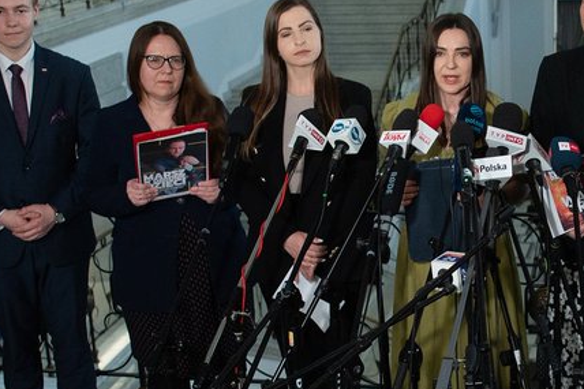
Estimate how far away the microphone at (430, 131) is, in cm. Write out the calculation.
Edges: (437, 104), (421, 153)
Actual span parallel to the image plane ≈ 11.6 cm
Apparent span = √((437 - 421)² + (153 - 104)²) = 52 px
Focal length ≈ 1300 px
Distance from the camera = focal length × actual span / apparent span = 1300 × 11.6 / 52 = 290.0 cm
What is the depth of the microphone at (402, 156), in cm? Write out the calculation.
Edges: (404, 108), (393, 215)
Actual span parallel to the image plane ≈ 23.3 cm
Apparent span = √((404 - 393)² + (215 - 108)²) = 108 px
Distance from the camera = focal length × actual span / apparent span = 1300 × 23.3 / 108 = 280.5 cm
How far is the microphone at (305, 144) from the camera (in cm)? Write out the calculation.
Edges: (298, 112), (302, 170)
Actual span parallel to the image plane ≈ 13.6 cm
Apparent span = √((302 - 298)² + (170 - 112)²) = 58 px
Distance from the camera = focal length × actual span / apparent span = 1300 × 13.6 / 58 = 304.8 cm
